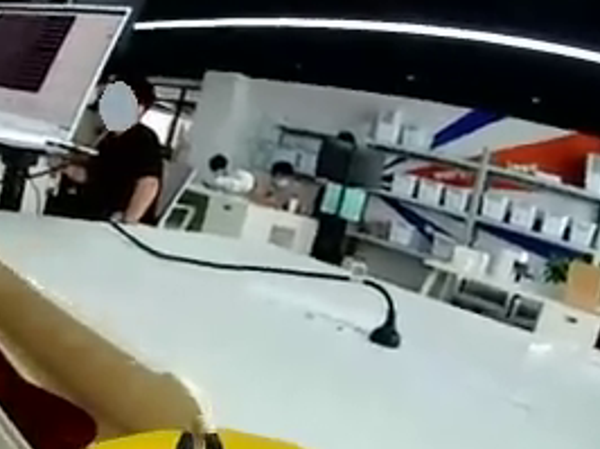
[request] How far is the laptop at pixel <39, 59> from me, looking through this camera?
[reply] about 26.5 inches
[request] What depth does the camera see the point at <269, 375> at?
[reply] about 13.2 inches
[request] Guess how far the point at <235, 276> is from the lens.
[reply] about 26.7 inches
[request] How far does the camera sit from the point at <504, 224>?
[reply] about 183.3 inches
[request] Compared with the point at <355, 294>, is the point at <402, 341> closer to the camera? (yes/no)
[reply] yes
